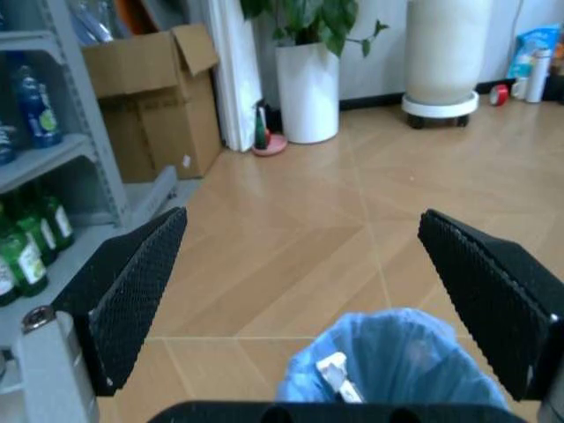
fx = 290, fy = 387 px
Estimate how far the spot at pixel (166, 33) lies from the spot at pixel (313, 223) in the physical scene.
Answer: Roughly 0.90 m.
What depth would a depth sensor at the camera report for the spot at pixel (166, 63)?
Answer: 1.29 m.
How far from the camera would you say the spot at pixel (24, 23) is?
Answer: Estimated at 0.85 m.
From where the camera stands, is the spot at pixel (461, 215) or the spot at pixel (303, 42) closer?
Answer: The spot at pixel (461, 215) is closest.
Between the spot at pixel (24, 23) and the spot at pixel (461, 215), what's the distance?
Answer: Looks like 1.48 m.
